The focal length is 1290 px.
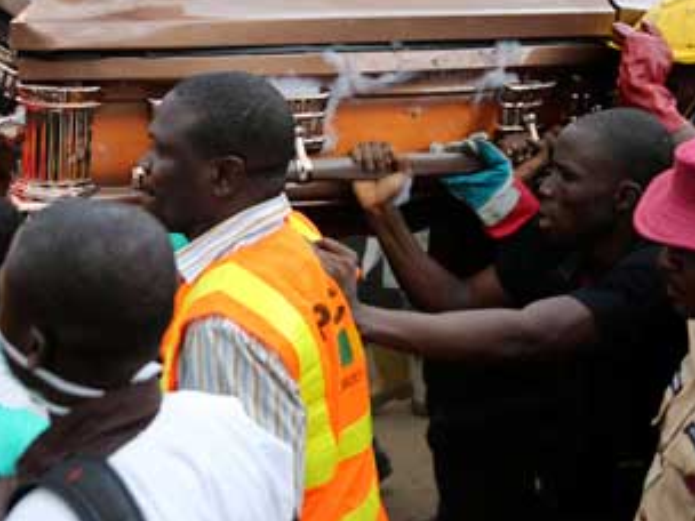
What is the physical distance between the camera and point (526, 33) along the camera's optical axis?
3.13m

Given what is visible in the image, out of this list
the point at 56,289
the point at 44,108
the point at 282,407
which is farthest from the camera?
the point at 44,108

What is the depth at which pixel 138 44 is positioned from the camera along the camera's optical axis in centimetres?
274

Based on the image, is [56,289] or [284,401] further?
[284,401]

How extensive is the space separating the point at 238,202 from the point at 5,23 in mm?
1312

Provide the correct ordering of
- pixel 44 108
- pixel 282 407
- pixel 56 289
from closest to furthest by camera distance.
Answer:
1. pixel 56 289
2. pixel 282 407
3. pixel 44 108

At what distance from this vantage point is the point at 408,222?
340 centimetres

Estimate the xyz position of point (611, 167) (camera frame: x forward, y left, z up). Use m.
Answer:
(2.79, -0.56, 0.20)

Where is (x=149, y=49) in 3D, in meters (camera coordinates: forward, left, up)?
(2.76, 0.43, 0.46)

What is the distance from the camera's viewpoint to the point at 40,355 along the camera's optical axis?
1610 mm

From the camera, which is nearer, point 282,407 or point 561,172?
point 282,407

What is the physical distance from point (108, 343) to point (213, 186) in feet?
2.28

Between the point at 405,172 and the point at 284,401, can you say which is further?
the point at 405,172

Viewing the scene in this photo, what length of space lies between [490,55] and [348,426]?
1.15m

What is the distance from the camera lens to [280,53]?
284cm

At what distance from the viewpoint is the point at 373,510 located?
7.83ft

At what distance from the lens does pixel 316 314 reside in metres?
2.19

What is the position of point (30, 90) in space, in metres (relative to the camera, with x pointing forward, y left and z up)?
(2.73, 0.68, 0.37)

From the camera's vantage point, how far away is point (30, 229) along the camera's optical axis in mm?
1642

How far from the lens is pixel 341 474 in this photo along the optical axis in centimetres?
228

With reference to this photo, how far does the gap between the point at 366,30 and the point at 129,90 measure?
0.55 m

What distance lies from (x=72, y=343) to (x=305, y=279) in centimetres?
66

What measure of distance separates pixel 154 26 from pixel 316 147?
0.46 m
